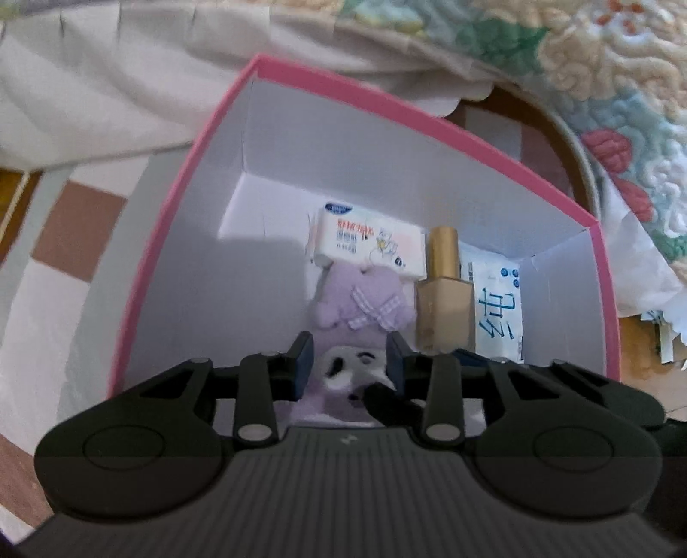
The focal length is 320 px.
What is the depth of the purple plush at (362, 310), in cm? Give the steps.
Actual span ≈ 5.1 cm
Edge pixels: (359, 268), (365, 346)
Span in the image = sqrt((365 - 359)^2 + (346 - 268)^2) = 78 px
Distance = focal length * actual span / span in the image = 320 * 5.1 / 78 = 20.9 cm
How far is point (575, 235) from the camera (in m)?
0.224
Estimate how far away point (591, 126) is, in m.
0.168
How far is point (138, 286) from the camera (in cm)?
8.5
